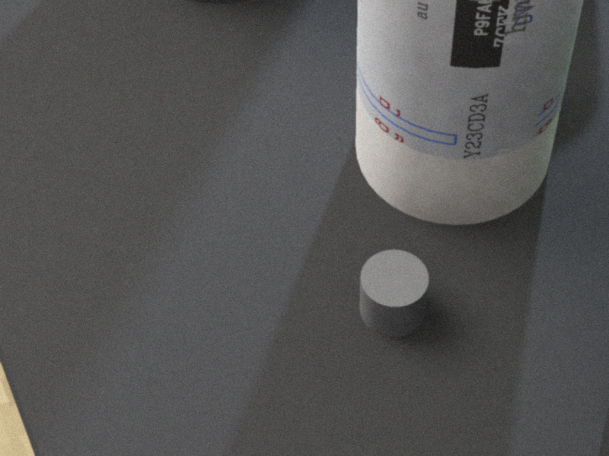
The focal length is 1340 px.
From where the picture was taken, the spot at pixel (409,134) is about 468 millimeters away.
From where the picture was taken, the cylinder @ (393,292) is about 463 millimeters away.
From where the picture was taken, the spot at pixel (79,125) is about 536 millimeters away.
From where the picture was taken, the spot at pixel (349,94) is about 542 millimeters away.
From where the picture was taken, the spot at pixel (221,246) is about 500 millimeters away.
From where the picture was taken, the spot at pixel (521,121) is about 460 millimeters away.
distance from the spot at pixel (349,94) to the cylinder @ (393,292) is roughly 111 millimeters
